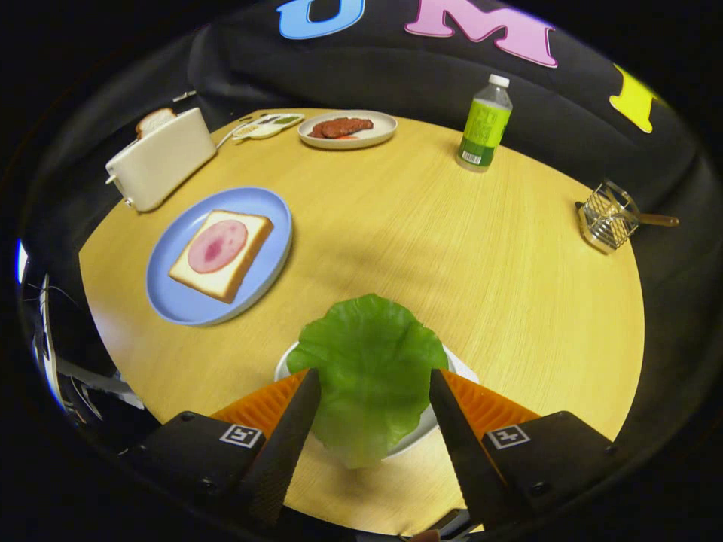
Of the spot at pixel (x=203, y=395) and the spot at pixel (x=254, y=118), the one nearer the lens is the spot at pixel (x=203, y=395).
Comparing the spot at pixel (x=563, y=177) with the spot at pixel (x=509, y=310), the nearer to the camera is the spot at pixel (x=509, y=310).
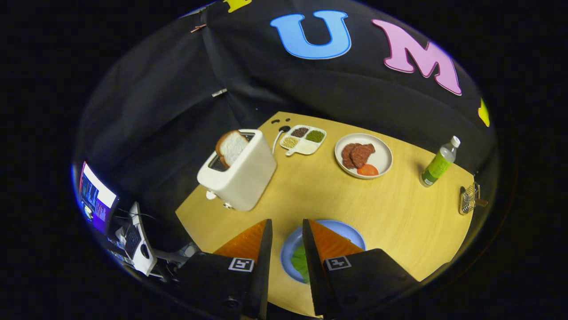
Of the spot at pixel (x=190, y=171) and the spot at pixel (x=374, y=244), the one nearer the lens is the spot at pixel (x=374, y=244).
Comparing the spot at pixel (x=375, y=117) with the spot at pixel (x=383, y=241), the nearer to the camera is the spot at pixel (x=383, y=241).
